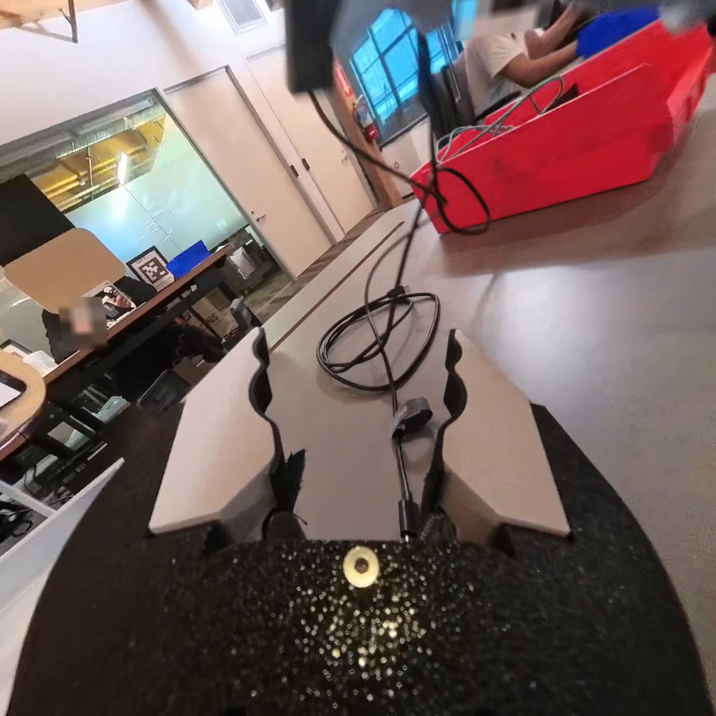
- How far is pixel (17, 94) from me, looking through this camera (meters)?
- 2.547 metres
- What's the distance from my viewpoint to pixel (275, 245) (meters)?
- 4.158 metres
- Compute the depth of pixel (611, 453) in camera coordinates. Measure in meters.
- 0.152 metres
